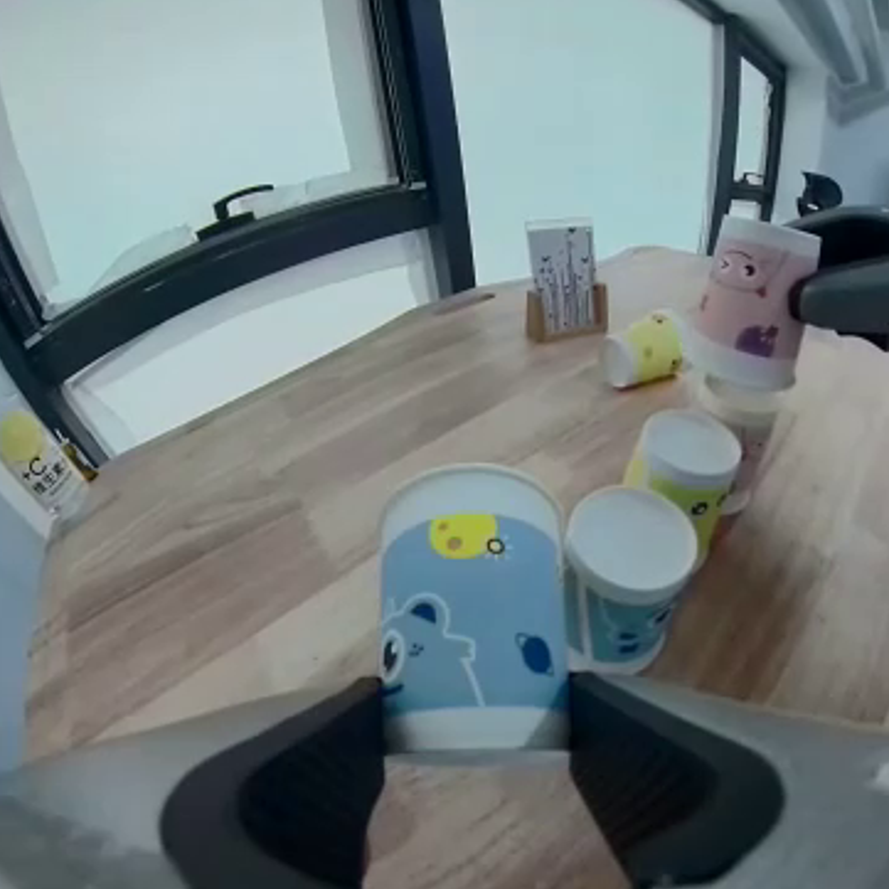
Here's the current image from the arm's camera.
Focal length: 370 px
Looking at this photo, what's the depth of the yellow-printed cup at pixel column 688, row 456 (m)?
Approximately 0.170 meters

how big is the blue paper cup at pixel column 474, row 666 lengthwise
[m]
Approximately 0.074 meters

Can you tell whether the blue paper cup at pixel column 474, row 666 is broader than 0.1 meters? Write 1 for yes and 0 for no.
0

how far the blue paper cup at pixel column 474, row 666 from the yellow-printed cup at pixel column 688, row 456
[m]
Approximately 0.151 meters

